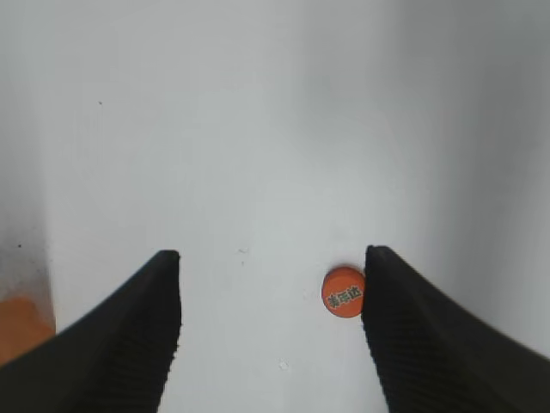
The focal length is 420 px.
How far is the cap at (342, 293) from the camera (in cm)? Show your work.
Physical span ~ 3.4 cm
Edges: (342, 265), (342, 317)
Span in pixels = 317 - 265 = 52 px
Distance = focal length * physical span / span in pixels = 420 * 3.4 / 52 = 27.5 cm
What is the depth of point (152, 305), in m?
0.094
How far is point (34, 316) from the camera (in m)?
0.333
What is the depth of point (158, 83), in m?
0.280
